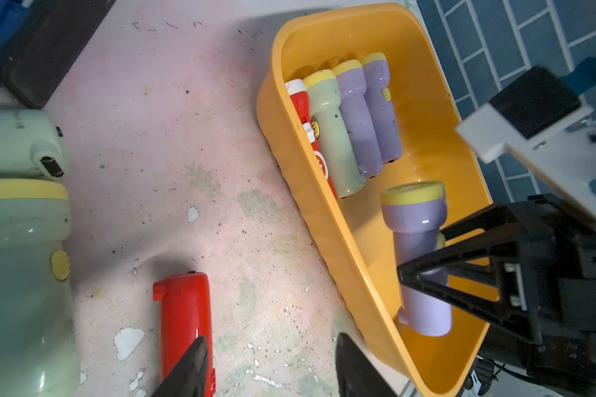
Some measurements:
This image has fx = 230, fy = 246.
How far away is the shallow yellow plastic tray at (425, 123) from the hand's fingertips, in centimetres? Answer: 34.3 centimetres.
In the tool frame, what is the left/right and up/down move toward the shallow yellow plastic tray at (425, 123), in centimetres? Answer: 21.2 centimetres to the right, then 4.2 centimetres up.
